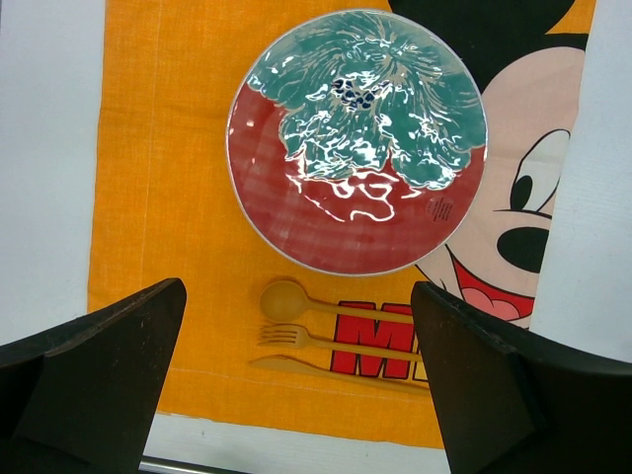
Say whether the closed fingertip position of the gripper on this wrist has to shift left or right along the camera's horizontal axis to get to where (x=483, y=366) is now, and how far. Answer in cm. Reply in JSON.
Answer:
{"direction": "right", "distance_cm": 4.5}

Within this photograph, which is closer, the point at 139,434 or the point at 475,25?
the point at 139,434

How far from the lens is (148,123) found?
34.1cm

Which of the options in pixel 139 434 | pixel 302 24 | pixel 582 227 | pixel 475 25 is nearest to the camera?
pixel 139 434

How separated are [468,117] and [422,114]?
3.7 centimetres

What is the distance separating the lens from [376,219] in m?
0.338

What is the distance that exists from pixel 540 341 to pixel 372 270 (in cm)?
24.7

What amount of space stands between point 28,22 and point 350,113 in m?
0.291

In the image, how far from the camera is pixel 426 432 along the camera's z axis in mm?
377

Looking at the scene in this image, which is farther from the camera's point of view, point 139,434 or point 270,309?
point 270,309

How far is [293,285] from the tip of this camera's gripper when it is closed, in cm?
20.5

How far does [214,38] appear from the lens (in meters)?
0.328

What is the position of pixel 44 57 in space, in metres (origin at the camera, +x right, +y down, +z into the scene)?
(-0.235, -0.163, 0.336)

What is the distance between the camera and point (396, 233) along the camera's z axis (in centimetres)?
33.6

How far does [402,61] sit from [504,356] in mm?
295

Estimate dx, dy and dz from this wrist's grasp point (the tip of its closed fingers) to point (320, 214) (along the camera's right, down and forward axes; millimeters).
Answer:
(13, -42, 188)

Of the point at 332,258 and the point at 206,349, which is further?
the point at 206,349

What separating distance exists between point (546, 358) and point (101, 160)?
374mm

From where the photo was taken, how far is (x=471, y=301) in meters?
0.359

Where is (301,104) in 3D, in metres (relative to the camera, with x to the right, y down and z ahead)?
(-0.009, -0.117, 0.326)

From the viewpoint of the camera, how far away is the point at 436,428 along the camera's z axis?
377 millimetres

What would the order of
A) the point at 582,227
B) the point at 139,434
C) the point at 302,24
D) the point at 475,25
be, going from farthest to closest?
the point at 582,227 → the point at 475,25 → the point at 302,24 → the point at 139,434

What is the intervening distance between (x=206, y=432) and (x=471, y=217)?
32.8cm

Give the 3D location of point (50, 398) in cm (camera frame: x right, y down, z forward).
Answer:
(-5.1, 3.1, 7.5)

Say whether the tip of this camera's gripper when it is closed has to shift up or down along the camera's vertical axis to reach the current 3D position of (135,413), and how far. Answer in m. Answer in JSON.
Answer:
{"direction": "down", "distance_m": 0.032}

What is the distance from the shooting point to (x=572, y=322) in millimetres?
361

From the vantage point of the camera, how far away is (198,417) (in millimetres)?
379
